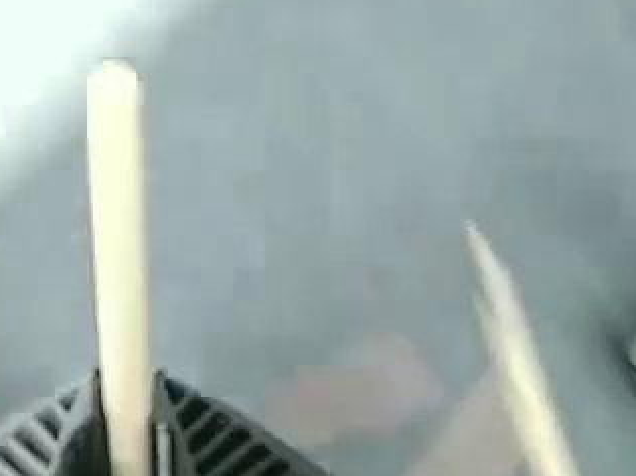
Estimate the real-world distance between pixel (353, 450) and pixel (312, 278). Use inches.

Around 2.8 inches.

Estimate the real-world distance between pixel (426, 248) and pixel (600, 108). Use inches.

Around 3.9 inches.

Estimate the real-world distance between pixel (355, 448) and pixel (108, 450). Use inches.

Around 9.0 inches.

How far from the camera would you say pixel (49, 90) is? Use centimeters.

Around 43.8 centimeters.

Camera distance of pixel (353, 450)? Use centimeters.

Around 34.1 centimeters.

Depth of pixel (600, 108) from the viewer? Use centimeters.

Around 40.9 centimeters.

